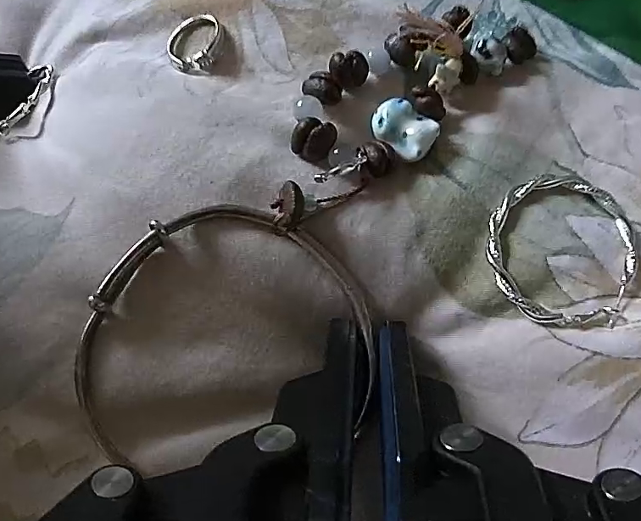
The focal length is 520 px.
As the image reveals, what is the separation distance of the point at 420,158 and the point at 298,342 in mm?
54

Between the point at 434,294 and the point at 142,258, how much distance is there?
2.67 inches

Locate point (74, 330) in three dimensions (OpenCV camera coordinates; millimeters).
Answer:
(-58, 18, 114)

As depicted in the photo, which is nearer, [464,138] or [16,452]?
[16,452]

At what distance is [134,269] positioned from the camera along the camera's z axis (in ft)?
0.390

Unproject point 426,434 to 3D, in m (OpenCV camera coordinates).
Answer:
(0.017, 0.029, 0.083)

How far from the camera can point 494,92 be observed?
0.438ft

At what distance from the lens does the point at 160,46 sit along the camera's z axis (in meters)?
0.147

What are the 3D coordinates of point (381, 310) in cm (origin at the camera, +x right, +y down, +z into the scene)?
(1.3, 1.1, 11.2)

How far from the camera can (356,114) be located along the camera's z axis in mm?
131

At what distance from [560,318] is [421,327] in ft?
0.103

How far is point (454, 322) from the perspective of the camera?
11.0cm

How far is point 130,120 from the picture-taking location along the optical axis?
136mm

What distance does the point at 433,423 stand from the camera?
85 millimetres

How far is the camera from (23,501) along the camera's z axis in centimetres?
9.8

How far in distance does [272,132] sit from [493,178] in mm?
57

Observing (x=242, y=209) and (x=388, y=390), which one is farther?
(x=242, y=209)

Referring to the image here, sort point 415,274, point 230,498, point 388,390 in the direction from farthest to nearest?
point 415,274, point 388,390, point 230,498

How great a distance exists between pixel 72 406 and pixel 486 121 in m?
0.125

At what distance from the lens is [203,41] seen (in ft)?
0.480

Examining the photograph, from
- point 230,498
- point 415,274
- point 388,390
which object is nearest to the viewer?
point 230,498

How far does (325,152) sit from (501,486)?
8.7 centimetres
